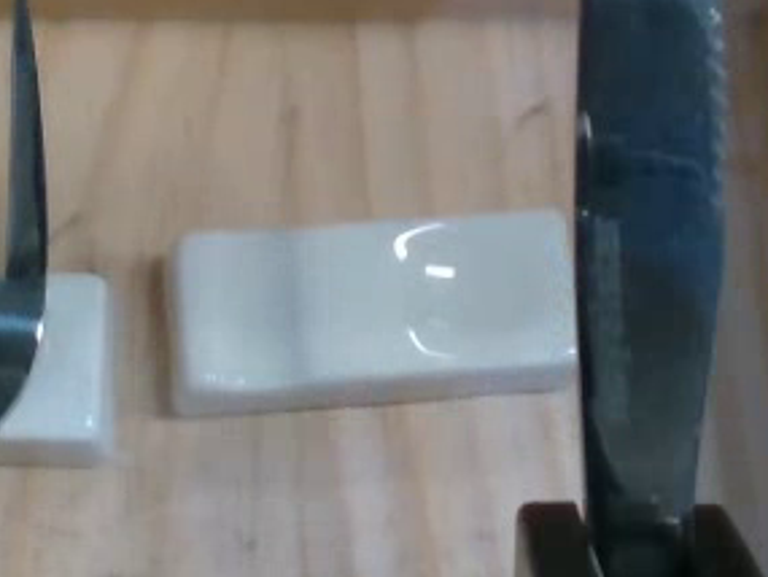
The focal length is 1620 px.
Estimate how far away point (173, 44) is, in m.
0.336
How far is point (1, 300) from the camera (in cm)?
28.8
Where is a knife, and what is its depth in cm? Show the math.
Pixel: (656, 90)
Edges: (580, 126), (723, 126)
Apparent span = 723 - 580 = 143 px
True span ≈ 1.5 cm
Depth = focal length * true span / apparent span = 1620 * 1.5 / 143 = 17.0 cm
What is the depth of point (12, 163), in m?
0.303
